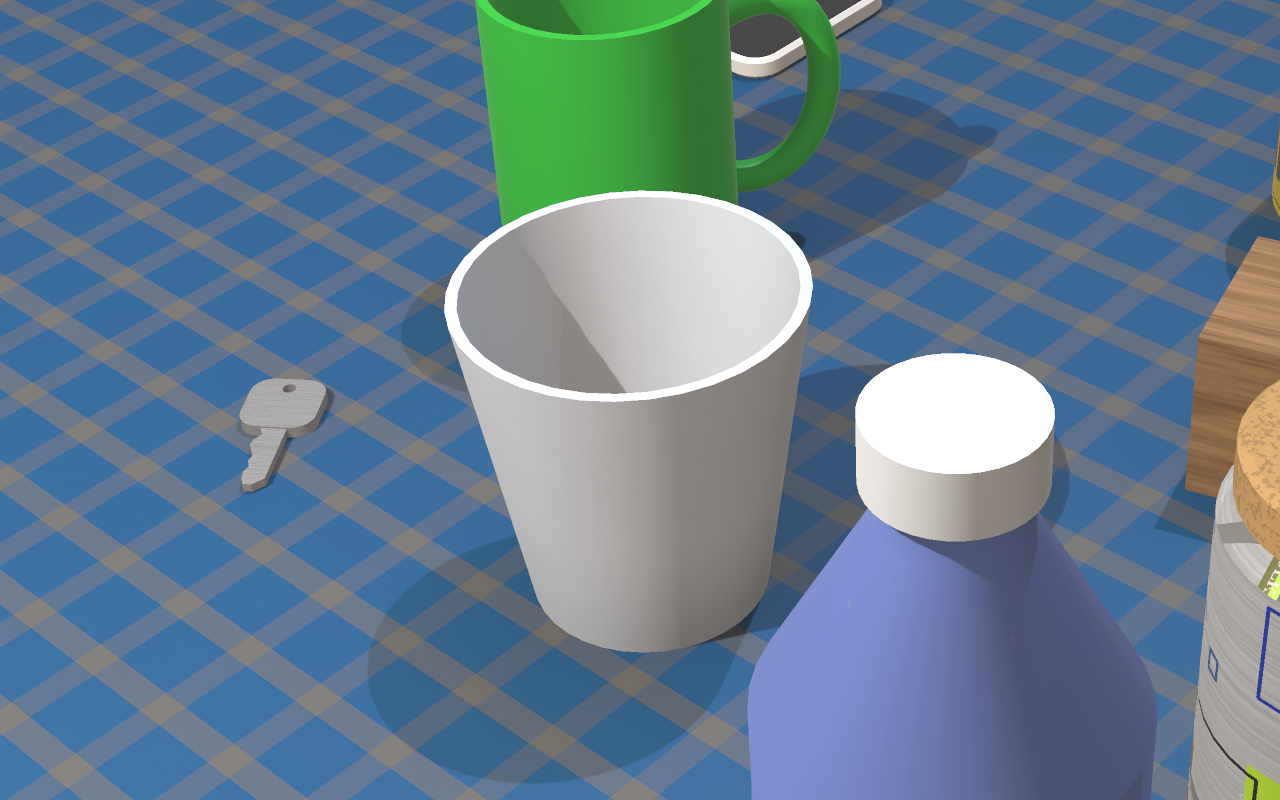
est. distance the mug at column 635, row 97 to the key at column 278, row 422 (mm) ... 139
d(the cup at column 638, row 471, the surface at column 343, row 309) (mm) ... 208
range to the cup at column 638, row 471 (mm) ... 575
